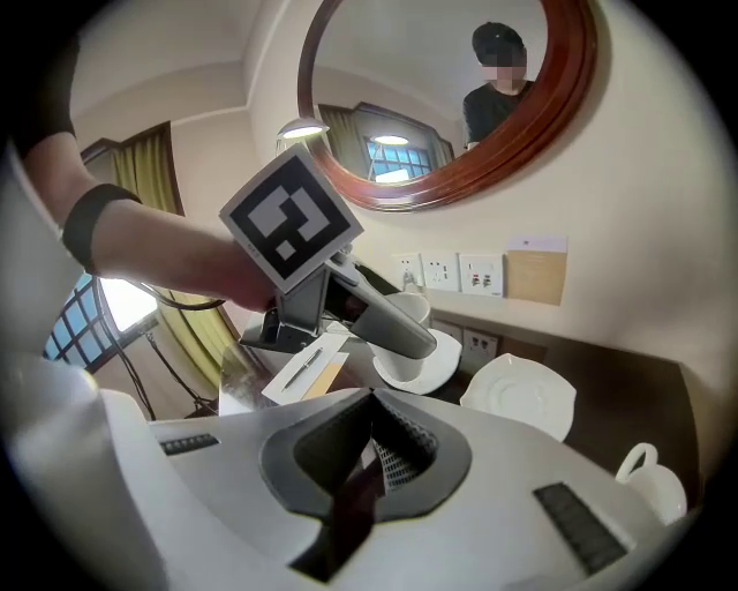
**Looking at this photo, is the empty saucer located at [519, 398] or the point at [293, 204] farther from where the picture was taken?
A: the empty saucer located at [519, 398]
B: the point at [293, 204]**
A

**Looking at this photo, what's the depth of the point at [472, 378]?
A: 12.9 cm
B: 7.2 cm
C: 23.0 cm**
C

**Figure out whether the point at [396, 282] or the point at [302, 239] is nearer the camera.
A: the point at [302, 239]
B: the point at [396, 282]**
A

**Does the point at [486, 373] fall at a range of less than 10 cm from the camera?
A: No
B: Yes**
A

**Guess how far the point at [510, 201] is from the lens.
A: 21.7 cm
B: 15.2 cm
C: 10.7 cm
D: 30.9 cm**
A

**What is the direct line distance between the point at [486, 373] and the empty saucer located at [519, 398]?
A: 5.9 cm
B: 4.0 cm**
A

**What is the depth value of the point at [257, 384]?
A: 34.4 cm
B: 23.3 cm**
A

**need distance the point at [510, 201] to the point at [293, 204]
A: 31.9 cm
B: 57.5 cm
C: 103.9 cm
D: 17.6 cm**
A

